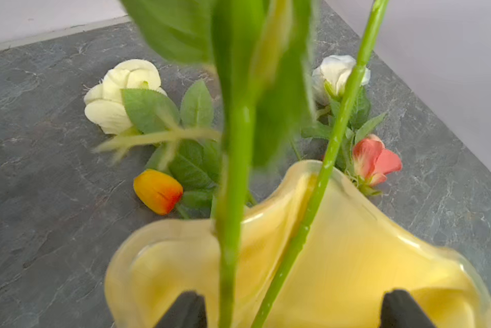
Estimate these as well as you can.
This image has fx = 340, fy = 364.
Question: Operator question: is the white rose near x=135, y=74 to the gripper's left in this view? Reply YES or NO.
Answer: YES.

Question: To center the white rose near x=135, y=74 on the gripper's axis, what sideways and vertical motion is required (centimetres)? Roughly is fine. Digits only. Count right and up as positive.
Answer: -16, -4

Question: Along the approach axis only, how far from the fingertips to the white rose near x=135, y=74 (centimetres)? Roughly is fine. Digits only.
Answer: 27

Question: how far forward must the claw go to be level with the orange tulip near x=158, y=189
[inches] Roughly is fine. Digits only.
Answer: 8

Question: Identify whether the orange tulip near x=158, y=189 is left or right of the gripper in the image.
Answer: left

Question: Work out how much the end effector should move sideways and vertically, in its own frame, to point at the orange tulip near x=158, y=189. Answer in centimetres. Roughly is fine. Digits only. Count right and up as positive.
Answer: -12, -11

